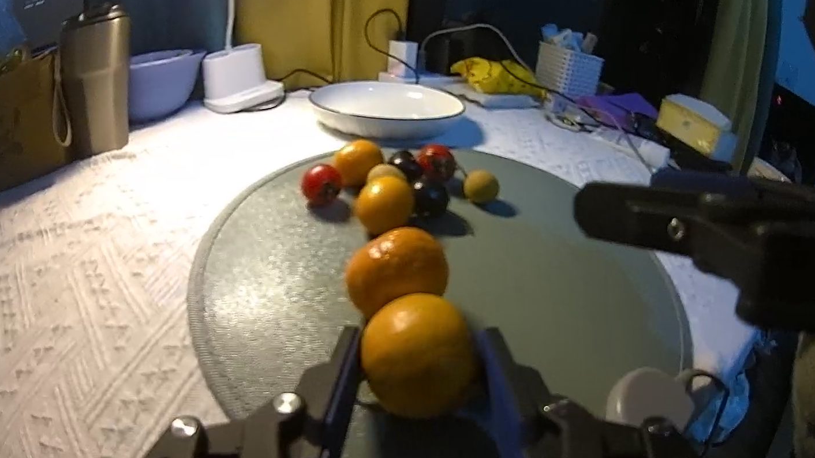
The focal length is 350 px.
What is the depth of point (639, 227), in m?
0.087
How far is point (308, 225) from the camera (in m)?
0.205
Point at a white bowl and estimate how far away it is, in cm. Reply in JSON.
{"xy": [371, 100], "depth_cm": 42.0}
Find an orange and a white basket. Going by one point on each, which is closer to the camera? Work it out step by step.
Orange: at (403, 261), depth ≈ 13.1 cm
White basket: at (570, 71), depth ≈ 52.0 cm
Depths: 13.1 < 52.0
Answer: orange
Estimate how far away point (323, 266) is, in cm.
17.9
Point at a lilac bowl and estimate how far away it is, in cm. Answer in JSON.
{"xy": [163, 79], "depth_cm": 30.2}
